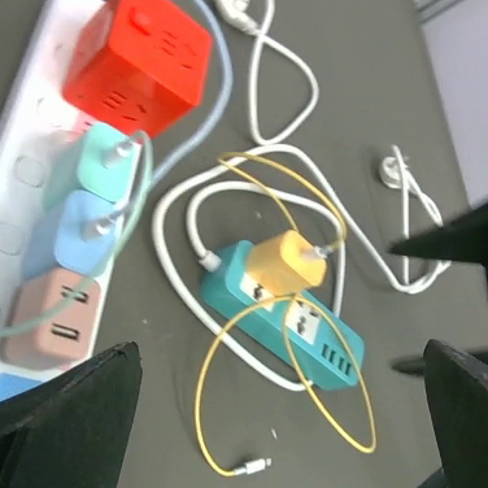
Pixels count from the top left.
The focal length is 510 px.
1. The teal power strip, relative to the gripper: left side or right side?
left
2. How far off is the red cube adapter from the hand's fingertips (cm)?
20.6
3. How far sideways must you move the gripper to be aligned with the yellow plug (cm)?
right by 0.2
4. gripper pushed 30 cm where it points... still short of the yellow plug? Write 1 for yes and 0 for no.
0
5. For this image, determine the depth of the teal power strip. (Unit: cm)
36.4
